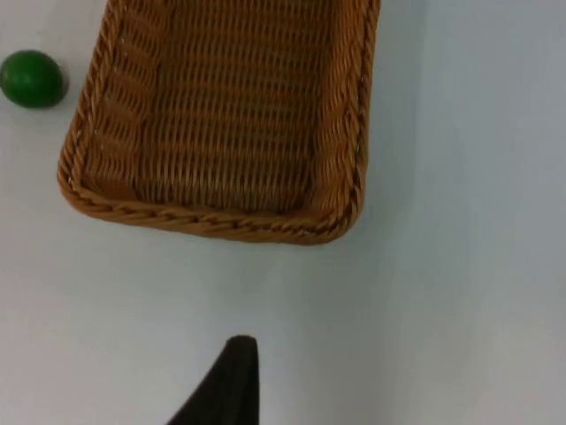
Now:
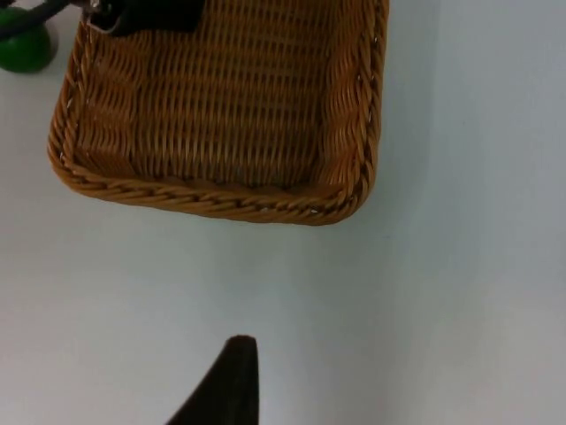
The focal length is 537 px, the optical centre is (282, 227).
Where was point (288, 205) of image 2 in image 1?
[282, 226]
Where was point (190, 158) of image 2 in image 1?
[190, 185]
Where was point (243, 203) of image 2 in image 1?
[240, 224]
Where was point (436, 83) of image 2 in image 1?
[420, 118]
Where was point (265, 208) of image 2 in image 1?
[260, 229]
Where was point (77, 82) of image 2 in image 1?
[87, 115]
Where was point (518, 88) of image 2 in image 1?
[496, 123]
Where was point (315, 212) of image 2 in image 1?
[307, 233]
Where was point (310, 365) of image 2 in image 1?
[303, 383]
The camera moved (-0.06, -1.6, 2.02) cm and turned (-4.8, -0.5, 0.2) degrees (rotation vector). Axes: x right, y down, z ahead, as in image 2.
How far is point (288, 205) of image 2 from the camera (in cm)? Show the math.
Match in image 1: (282, 226)
Lens distortion: small
Without the rotation = (282, 226) rotated by (4.8, 0.5, -0.2) degrees = (287, 181)
Disparity in y = 181 - 205 = -24 px
Pixels from centre = 181 - 227 = -46 px
Depth = (focal length · move down - pixels from centre · move ahead) / disparity = (537 · (-1.6) - (-46) · 2.02) / (-24) = (-859.2 - (-92.92)) / (-24) = -766.28 / (-24) = 31.9 cm
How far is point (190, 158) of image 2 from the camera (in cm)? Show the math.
Match in image 1: (190, 185)
Lens distortion: small
Without the rotation = (190, 185) rotated by (4.8, 0.5, -0.2) degrees = (194, 140)
Disparity in y = 140 - 158 = -18 px
Pixels from centre = 140 - 227 = -87 px
Depth = (focal length · move down - pixels from centre · move ahead) / disparity = (537 · (-1.6) - (-87) · 2.02) / (-18) = (-859.2 - (-175.74)) / (-18) = -683.46 / (-18) = 38.0 cm
